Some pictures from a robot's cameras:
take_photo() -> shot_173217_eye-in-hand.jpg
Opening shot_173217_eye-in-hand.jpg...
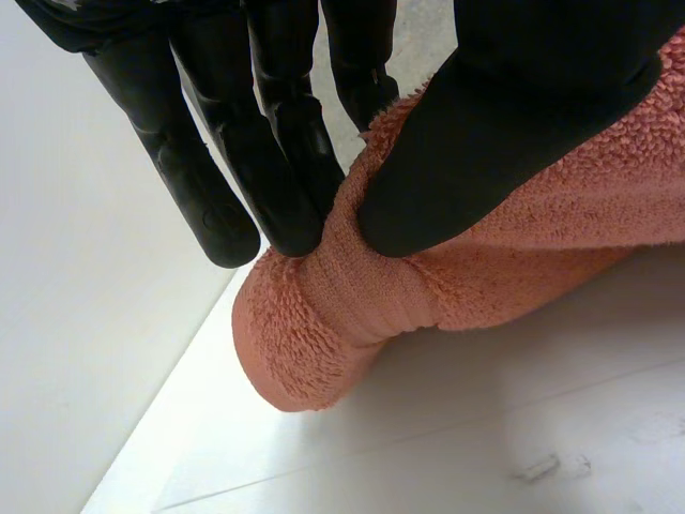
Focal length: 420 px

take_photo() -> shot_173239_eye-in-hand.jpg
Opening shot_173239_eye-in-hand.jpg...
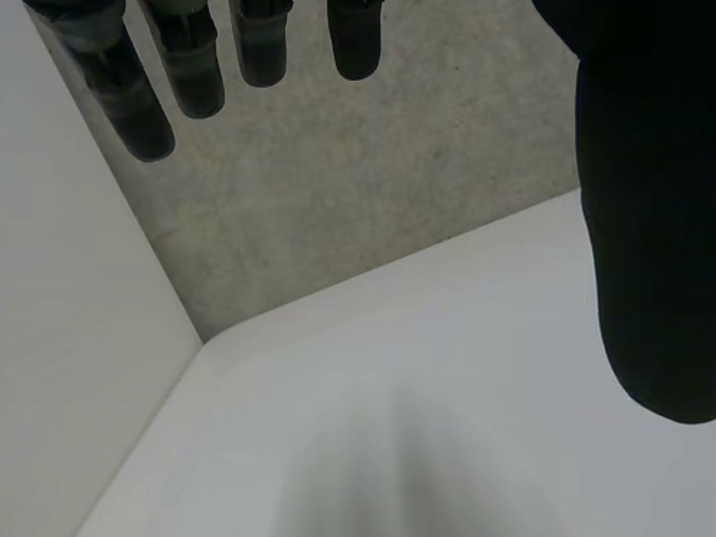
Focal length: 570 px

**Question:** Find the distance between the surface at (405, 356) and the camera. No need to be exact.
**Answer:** 17 in.

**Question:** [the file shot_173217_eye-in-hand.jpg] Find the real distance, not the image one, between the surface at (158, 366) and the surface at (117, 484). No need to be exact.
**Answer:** 4 in.

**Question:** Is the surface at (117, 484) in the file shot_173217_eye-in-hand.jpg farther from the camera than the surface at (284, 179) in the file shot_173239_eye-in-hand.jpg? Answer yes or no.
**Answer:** No.

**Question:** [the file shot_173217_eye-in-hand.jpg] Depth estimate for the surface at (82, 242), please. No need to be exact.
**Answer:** 13 in.

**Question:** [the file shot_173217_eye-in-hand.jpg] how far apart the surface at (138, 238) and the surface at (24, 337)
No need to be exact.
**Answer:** 6 in.

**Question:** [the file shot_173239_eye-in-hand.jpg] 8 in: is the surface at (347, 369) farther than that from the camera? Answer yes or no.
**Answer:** Yes.

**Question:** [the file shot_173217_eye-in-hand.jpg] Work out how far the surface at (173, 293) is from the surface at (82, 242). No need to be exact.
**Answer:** 4 in.

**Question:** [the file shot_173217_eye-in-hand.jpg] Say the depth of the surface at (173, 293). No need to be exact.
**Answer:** 17 in.

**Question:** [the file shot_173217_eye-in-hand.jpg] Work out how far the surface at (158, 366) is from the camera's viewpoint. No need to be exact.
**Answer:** 14 in.

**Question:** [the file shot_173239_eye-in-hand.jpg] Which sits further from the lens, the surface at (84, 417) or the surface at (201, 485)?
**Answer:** The surface at (84, 417).

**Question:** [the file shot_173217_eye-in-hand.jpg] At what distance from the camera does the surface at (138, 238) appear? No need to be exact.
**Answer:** 16 in.

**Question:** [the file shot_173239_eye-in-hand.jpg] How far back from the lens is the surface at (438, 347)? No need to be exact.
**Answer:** 17 in.

